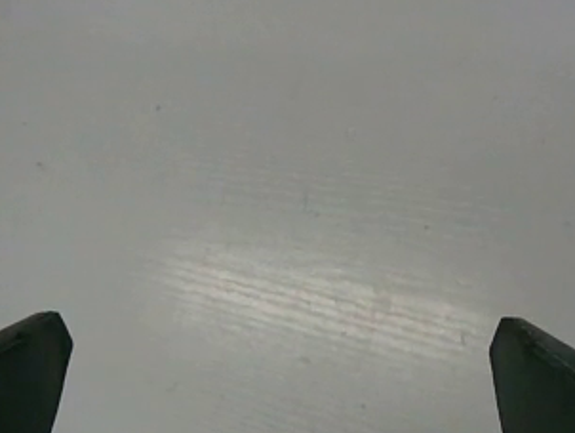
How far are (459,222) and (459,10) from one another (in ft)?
0.330

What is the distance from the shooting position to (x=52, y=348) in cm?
14.6

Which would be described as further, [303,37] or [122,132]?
[122,132]

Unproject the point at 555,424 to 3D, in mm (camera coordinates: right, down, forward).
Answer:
(40, 31, 109)

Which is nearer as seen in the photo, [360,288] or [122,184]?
[360,288]

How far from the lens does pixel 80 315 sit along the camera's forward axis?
0.382 m

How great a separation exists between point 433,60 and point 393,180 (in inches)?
2.34

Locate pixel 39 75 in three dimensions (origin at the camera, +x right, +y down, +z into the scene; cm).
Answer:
(-14.2, -8.1, 43.3)

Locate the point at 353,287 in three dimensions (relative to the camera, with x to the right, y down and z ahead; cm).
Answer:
(2.9, 3.1, 33.2)

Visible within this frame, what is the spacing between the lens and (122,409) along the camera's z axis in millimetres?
360

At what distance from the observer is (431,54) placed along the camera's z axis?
1.134 feet

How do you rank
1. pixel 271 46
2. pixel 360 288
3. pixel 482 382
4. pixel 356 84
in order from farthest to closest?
pixel 271 46, pixel 356 84, pixel 360 288, pixel 482 382

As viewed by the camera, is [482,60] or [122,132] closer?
[482,60]

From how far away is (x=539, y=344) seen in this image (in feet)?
0.401

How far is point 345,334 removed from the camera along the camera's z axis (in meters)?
0.328

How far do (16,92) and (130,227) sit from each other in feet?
0.397

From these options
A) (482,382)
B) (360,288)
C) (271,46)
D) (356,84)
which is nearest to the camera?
(482,382)

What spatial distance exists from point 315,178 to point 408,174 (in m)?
0.044

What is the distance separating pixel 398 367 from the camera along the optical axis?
1.037 ft

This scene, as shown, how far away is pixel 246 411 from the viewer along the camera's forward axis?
33.6 cm

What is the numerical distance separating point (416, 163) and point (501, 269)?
62 millimetres

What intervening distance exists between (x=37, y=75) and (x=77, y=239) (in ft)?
0.348

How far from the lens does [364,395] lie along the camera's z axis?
318mm
